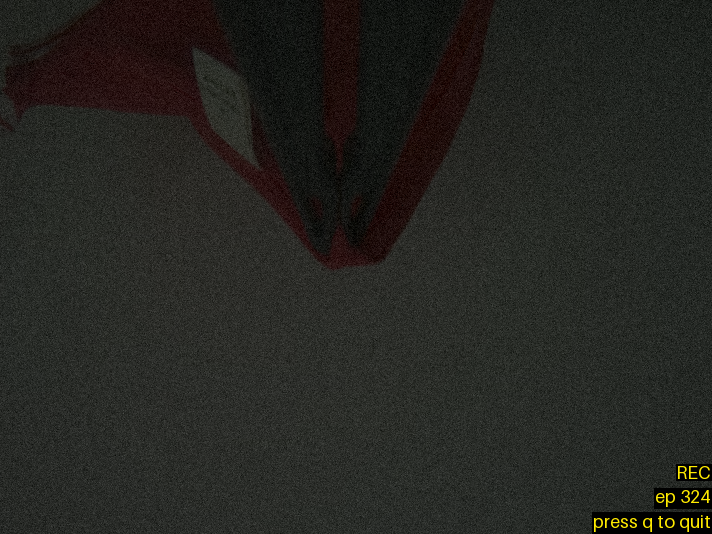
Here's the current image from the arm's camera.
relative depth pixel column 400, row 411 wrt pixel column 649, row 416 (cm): 4.8
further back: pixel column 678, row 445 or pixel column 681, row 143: pixel column 681, row 143
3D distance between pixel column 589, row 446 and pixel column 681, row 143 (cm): 18.7
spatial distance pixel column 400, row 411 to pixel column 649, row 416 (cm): 13.3
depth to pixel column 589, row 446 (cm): 19.2
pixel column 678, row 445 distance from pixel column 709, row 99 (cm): 20.4
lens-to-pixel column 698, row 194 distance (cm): 20.0
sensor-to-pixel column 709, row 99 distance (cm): 21.0
